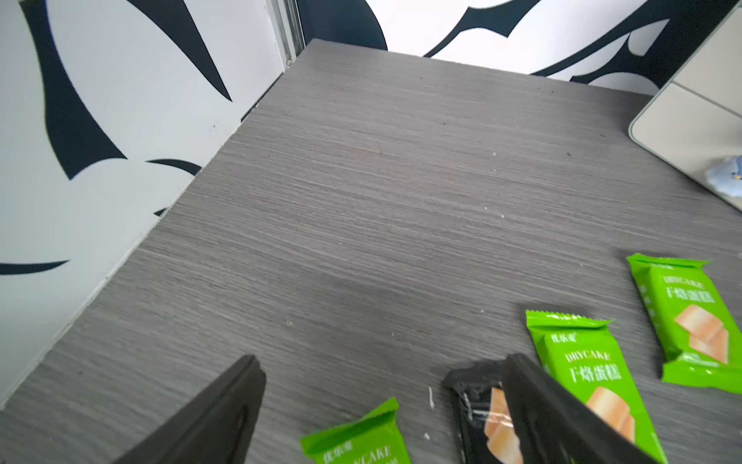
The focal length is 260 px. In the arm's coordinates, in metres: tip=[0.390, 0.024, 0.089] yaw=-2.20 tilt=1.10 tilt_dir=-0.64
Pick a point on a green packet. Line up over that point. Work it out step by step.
Green packet: pixel (361, 438)
Where the gripper would land: (371, 394)
Offset right in the picture ≈ -0.006 m
Offset up in the picture ≈ -0.019 m
Picture right, in the arm's axes = (cos(yaw), sin(yaw)) = (cos(-2.20), sin(-2.20)) = (-0.589, -0.808)
Picture up, in the arm's axes = (-sin(yaw), cos(yaw)) = (0.808, -0.589)
Move = offset right × picture right + offset up × picture up = -0.006 × (-0.589, -0.808) + (-0.019) × (0.808, -0.589) = (-0.012, 0.016) m
Goal = tip + move = (0.390, 0.024) + (-0.012, 0.016) = (0.378, 0.040) m
Length of the move = √((-0.012)² + 0.016²) = 0.02000 m
Lined up before moving (within 0.02 m)? 0.02000 ≥ 0.02, so no
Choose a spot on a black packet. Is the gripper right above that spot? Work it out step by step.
Black packet: pixel (477, 405)
Where the gripper would land: (371, 394)
Offset right in the picture ≈ 0.057 m
Offset up in the picture ≈ -0.005 m
Picture right, in the arm's axes = (cos(yaw), sin(yaw)) = (cos(-2.20), sin(-2.20)) = (-0.589, -0.808)
Picture up, in the arm's axes = (-sin(yaw), cos(yaw)) = (0.808, -0.589)
Move = offset right × picture right + offset up × picture up = 0.057 × (-0.589, -0.808) + (-0.005) × (0.808, -0.589) = (-0.038, -0.043) m
Goal = tip + move = (0.390, 0.024) + (-0.038, -0.043) = (0.352, -0.019) m
Length of the move = √((-0.038)² + (-0.043)²) = 0.057 m
Lined up (within 0.02 m)? 0.057 ≥ 0.02, so no
